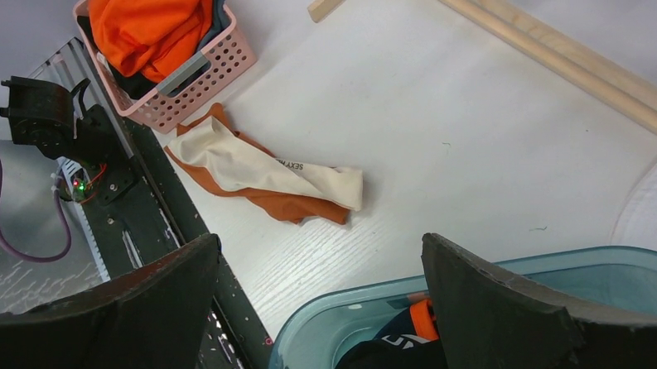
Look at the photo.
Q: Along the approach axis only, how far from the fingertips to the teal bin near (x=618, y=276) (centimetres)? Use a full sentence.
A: The along-axis distance from the fingertips to the teal bin near (x=618, y=276) works out to 5.1 cm.
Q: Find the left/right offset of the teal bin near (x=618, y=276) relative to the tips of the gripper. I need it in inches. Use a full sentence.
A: I need to move sideways to line up with the teal bin near (x=618, y=276), and the move is 9.4 in to the right.
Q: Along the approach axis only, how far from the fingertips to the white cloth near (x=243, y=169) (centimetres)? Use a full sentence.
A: Along where the gripper points, the separation between its tips and the white cloth near (x=243, y=169) is 23.9 cm.
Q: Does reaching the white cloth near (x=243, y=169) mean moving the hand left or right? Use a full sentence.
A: The white cloth near (x=243, y=169) lies to the gripper's left.
